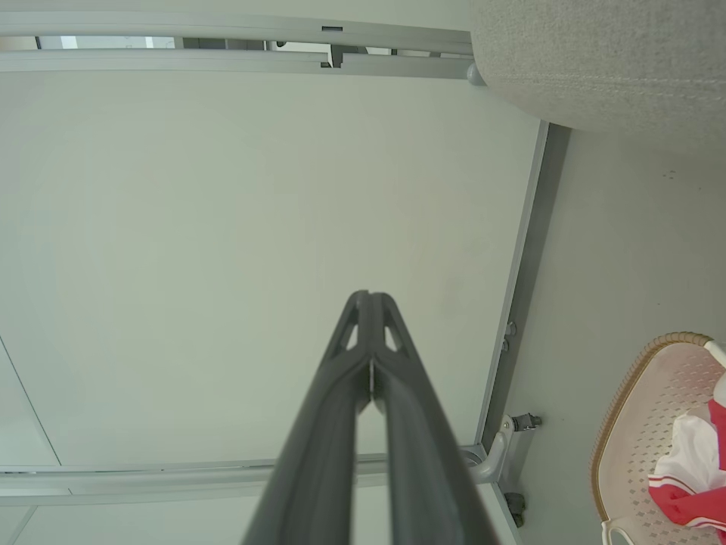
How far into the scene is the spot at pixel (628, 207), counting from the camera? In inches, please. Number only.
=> 23.7
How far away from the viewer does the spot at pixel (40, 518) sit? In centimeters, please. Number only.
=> 80.9
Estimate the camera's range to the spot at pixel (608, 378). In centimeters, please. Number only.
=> 65.3
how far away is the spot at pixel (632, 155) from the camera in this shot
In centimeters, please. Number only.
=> 58.8
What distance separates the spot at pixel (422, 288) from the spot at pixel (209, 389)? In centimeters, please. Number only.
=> 57.5
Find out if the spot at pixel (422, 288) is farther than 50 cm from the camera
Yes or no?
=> Yes.
